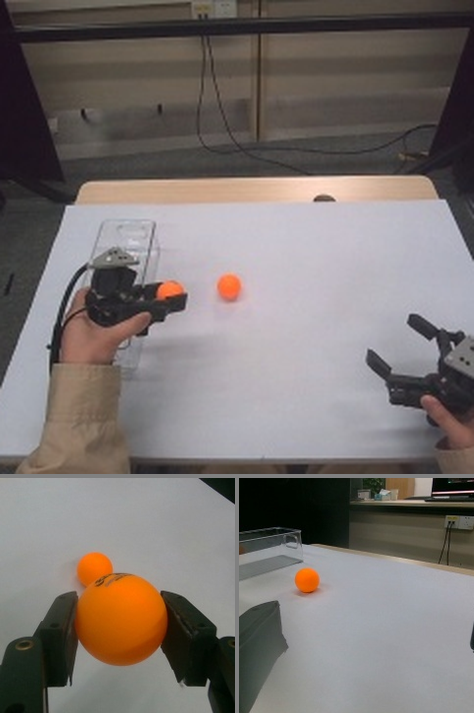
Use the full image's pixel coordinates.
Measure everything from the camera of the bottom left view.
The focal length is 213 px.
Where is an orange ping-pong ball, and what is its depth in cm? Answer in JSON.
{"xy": [121, 619], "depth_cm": 7.1}
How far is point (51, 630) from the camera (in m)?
0.068
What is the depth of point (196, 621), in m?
0.066
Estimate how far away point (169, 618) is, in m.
0.077
